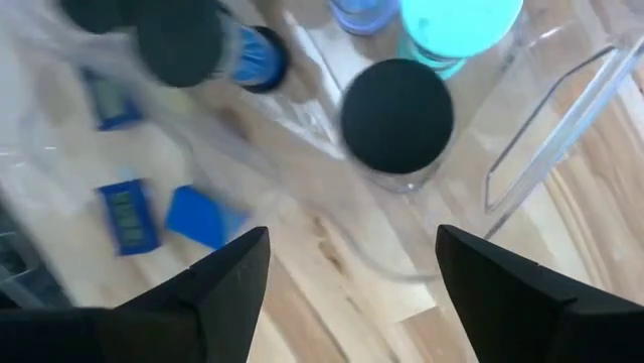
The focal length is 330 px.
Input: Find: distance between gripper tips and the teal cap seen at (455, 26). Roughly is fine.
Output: around 9 centimeters
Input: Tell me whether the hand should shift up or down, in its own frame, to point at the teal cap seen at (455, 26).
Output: up
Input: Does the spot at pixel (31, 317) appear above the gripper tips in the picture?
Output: no
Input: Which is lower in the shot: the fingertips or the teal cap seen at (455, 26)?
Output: the fingertips
